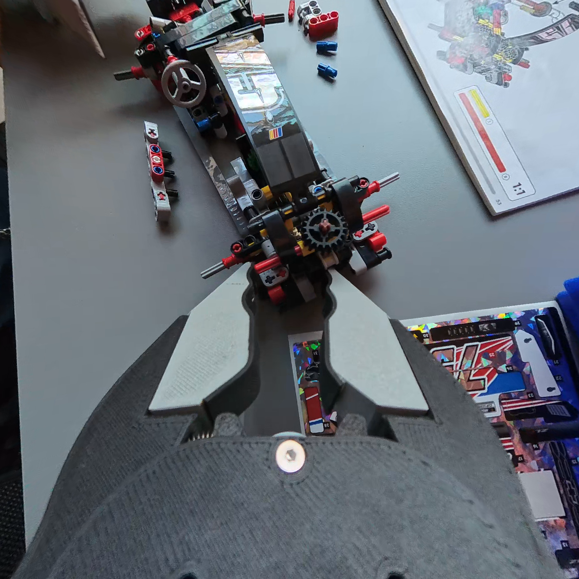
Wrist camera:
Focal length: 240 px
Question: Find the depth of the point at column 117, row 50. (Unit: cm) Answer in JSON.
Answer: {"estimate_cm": 20.3}

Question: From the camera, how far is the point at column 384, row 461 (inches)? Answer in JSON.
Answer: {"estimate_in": 1.9}

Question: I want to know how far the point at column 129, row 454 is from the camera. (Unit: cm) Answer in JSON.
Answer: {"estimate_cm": 5.3}

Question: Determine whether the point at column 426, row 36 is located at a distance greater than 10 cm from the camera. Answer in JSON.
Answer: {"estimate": true}

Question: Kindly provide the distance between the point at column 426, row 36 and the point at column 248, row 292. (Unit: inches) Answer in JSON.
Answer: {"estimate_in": 9.2}

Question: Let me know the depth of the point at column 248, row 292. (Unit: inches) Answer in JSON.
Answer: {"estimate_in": 4.3}

